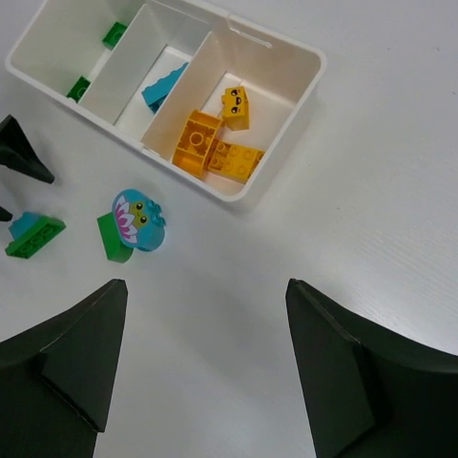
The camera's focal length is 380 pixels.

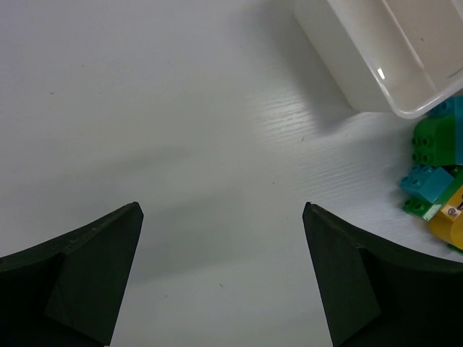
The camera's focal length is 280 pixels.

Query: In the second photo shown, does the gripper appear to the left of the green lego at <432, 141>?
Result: Yes.
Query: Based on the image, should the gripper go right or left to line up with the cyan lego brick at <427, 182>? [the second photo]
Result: right
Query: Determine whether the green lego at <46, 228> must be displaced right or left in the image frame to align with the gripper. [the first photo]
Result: right
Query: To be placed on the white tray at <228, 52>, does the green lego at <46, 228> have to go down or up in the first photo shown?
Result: up
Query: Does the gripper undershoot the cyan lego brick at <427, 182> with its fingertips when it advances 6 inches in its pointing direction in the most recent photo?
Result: No.
